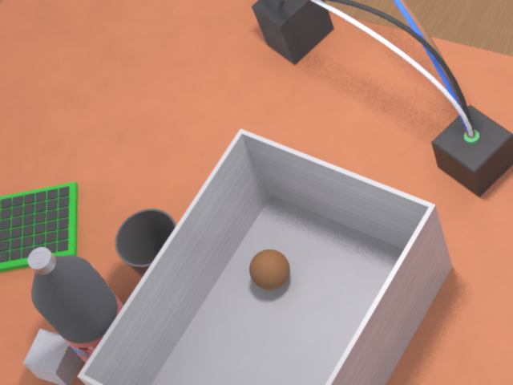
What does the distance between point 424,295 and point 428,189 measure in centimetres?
19.0

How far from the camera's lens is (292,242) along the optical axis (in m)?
1.84

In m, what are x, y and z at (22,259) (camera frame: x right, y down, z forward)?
(-0.351, 0.100, 1.933)

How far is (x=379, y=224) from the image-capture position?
1.76 metres

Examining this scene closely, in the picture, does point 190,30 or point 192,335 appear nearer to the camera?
point 192,335

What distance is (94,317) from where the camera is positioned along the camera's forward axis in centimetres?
163.1

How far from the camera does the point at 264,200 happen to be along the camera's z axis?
187.8 centimetres

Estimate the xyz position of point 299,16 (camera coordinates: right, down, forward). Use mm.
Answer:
(64, -264, 1939)

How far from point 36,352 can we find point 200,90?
0.50m

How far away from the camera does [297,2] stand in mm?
1932

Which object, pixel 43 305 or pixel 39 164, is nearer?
pixel 43 305

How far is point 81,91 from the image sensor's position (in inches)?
82.25

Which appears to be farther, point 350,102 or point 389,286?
point 350,102

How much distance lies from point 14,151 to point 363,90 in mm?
566

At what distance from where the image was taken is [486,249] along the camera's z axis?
5.779 feet

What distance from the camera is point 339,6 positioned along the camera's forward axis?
287.5 centimetres

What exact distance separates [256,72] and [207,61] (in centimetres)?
8.9
